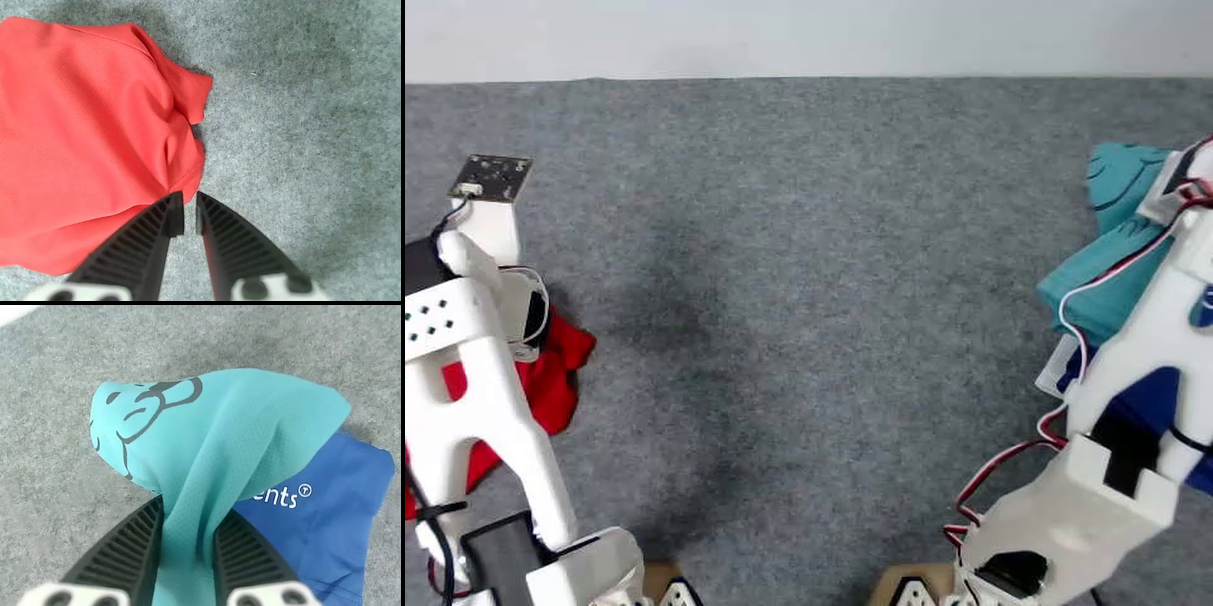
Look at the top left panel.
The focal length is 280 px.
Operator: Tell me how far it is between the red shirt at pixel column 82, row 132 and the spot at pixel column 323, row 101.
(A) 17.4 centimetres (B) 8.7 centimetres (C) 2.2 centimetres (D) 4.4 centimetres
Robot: (A) 17.4 centimetres
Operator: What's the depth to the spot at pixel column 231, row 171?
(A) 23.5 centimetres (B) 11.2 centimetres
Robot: (A) 23.5 centimetres
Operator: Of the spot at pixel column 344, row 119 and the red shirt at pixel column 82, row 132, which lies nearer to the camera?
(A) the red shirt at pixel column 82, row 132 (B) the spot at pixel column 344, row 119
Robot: (A) the red shirt at pixel column 82, row 132
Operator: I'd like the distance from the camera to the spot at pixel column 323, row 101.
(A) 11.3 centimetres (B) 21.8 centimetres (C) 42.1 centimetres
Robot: (B) 21.8 centimetres
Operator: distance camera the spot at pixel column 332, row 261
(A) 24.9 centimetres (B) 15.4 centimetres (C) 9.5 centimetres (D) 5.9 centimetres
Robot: (A) 24.9 centimetres
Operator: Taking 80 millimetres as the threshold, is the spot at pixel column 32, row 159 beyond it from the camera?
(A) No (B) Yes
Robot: (B) Yes
